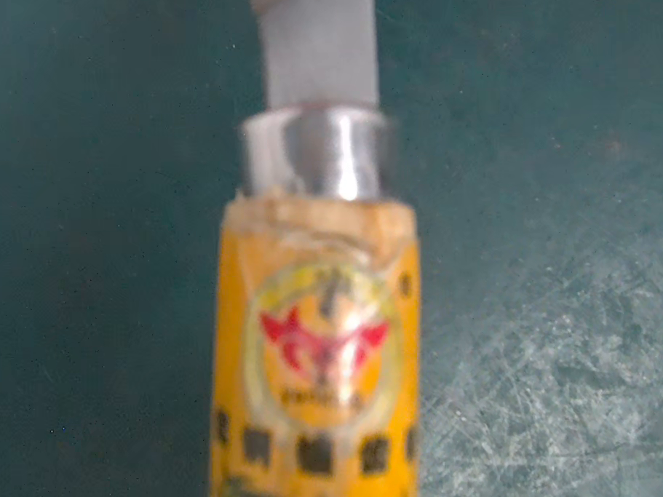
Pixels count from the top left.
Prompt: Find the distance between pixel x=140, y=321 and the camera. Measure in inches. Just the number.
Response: 6.9

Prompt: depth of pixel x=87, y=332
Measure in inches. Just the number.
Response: 6.9

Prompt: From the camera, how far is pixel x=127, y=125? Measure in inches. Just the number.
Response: 7.2

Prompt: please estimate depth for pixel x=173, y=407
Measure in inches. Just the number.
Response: 6.8

